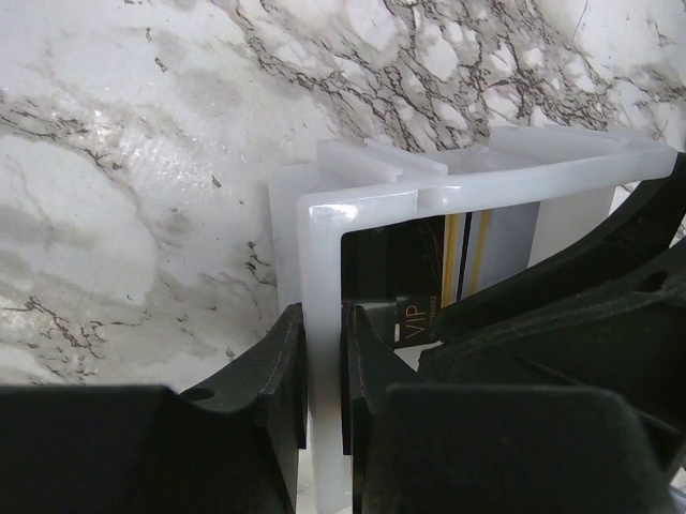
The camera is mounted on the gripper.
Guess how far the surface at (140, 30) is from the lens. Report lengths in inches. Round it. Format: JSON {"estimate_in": 7}
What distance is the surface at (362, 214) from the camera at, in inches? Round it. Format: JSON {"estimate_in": 5}
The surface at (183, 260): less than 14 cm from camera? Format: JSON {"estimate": false}
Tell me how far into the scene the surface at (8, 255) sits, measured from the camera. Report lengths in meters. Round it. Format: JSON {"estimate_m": 0.17}
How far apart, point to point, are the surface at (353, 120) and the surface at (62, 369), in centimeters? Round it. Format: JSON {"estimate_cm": 18}
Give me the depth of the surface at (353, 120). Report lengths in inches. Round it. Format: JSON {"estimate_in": 8}
